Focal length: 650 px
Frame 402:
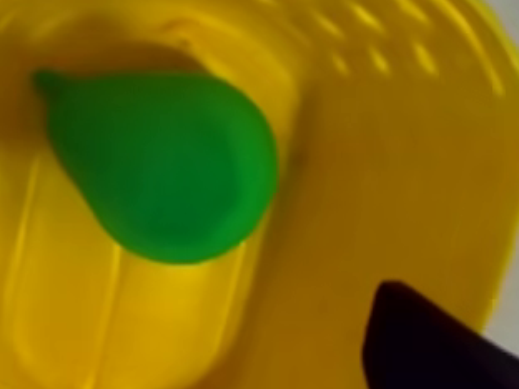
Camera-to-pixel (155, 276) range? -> I'd estimate 27.3 centimetres.
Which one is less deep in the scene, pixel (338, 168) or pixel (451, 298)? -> The closer one is pixel (451, 298).
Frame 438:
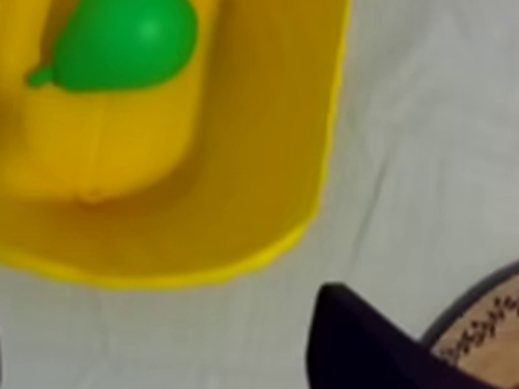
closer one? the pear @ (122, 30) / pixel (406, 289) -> Should be the pear @ (122, 30).
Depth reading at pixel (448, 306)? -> Its depth is about 44.8 centimetres.
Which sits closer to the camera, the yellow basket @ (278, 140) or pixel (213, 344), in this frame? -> The yellow basket @ (278, 140) sits closer.
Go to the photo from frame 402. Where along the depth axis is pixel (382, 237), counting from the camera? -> Estimated at 23.7 centimetres.
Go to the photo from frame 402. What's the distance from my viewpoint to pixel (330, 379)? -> Around 24.7 centimetres.
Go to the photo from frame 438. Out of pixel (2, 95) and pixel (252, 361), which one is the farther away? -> Pixel (252, 361).
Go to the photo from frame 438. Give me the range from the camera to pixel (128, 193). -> The depth is 37.8 centimetres.
